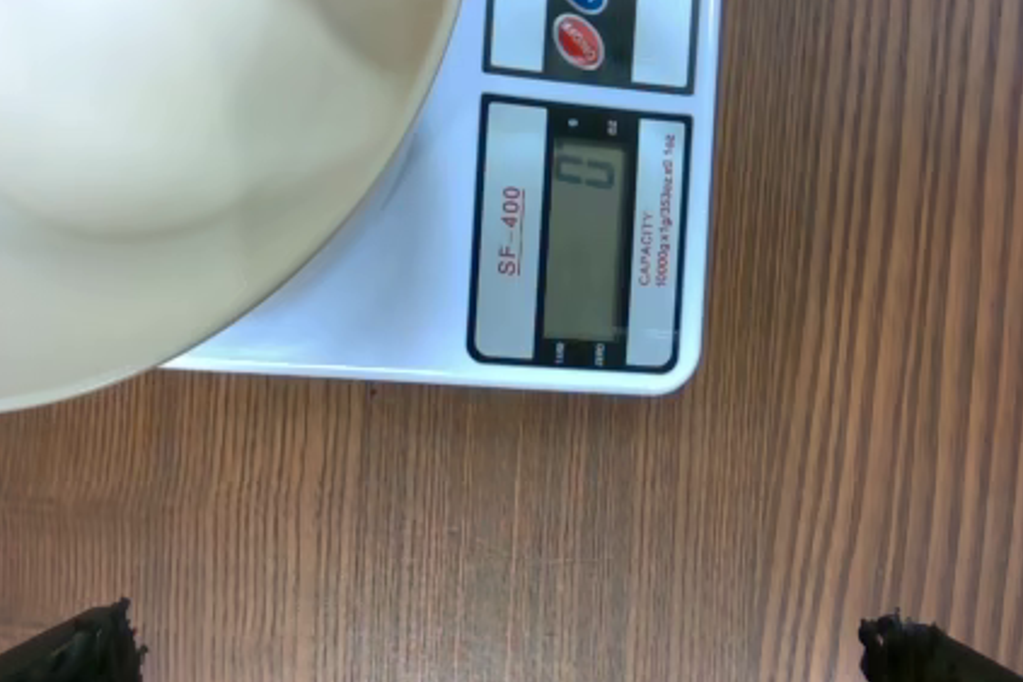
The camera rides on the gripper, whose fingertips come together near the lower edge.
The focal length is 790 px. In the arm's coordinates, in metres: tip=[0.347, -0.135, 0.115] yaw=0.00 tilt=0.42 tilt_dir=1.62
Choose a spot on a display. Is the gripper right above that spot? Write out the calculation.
Display: at (581, 298)
Going straight down, the gripper lands at: (528, 482)
Offset right in the picture ≈ 0.013 m
Offset up in the picture ≈ 0.051 m
Picture right, in the arm's axes = (cos(yaw), sin(yaw)) = (cos(0.00), sin(0.00)) = (1.000, 0.000)
Picture up, in the arm's axes = (-sin(yaw), cos(yaw)) = (0.000, 1.000)
Move = offset right * picture right + offset up * picture up = 0.013 * (1.000, 0.000) + 0.051 * (0.000, 1.000) = (0.013, 0.051) m
Target = tip + move = (0.347, -0.135) + (0.013, 0.051) = (0.360, -0.084) m
Distance to move = sqrt(0.013^2 + 0.051^2) = 0.053 m
Lined up (within 0.02 m)? 0.053 >= 0.02, so no
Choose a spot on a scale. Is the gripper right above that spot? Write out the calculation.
Scale: at (506, 274)
Going straight down, the gripper lands at: (528, 482)
Offset right in the picture ≈ -0.006 m
Offset up in the picture ≈ 0.057 m
Picture right, in the arm's axes = (cos(yaw), sin(yaw)) = (cos(0.00), sin(0.00)) = (1.000, 0.000)
Picture up, in the arm's axes = (-sin(yaw), cos(yaw)) = (0.000, 1.000)
Move = offset right * picture right + offset up * picture up = -0.006 * (1.000, 0.000) + 0.057 * (0.000, 1.000) = (-0.006, 0.057) m
Target = tip + move = (0.347, -0.135) + (-0.006, 0.057) = (0.341, -0.078) m
Distance to move = sqrt((-0.006)^2 + 0.057^2) = 0.057 m
Lined up (within 0.02 m)? 0.057 >= 0.02, so no
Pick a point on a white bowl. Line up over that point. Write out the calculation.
White bowl: at (76, 124)
Going straight down, the gripper lands at: (528, 482)
Offset right in the picture ≈ -0.103 m
Offset up in the picture ≈ 0.088 m
Picture right, in the arm's axes = (cos(yaw), sin(yaw)) = (cos(0.00), sin(0.00)) = (1.000, 0.000)
Picture up, in the arm's axes = (-sin(yaw), cos(yaw)) = (0.000, 1.000)
Move = offset right * picture right + offset up * picture up = -0.103 * (1.000, 0.000) + 0.088 * (0.000, 1.000) = (-0.103, 0.088) m
Target = tip + move = (0.347, -0.135) + (-0.103, 0.088) = (0.244, -0.047) m
Distance to move = sqrt((-0.103)^2 + 0.088^2) = 0.135 m
Lined up already (within 0.02 m)? 0.135 >= 0.02, so no
